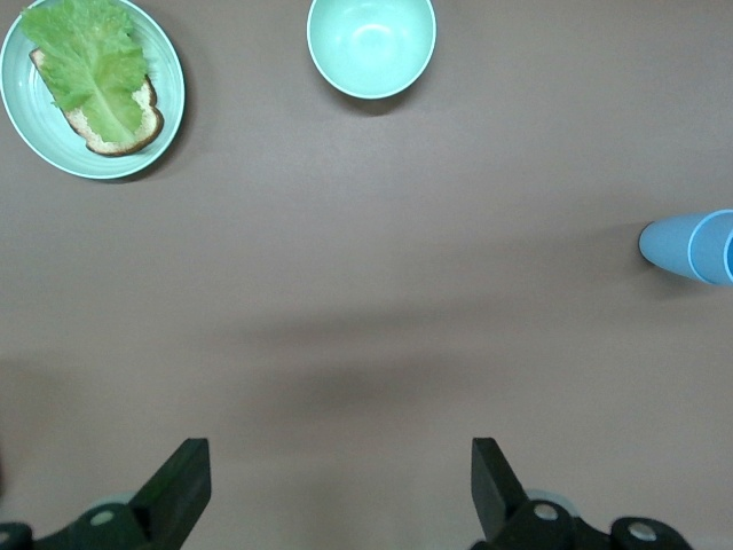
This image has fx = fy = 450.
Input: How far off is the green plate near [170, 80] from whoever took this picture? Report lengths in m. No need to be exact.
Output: Its depth is about 0.50 m.
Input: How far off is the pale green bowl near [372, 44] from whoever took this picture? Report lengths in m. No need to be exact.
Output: Its depth is about 0.50 m.
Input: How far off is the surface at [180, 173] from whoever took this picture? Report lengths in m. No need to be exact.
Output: Its depth is about 0.53 m.
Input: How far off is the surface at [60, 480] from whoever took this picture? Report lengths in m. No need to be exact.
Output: Its depth is about 0.59 m.
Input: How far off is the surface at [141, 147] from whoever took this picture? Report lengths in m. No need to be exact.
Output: Its depth is about 0.51 m.
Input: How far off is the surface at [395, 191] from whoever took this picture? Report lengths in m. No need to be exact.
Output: Its depth is about 0.54 m.
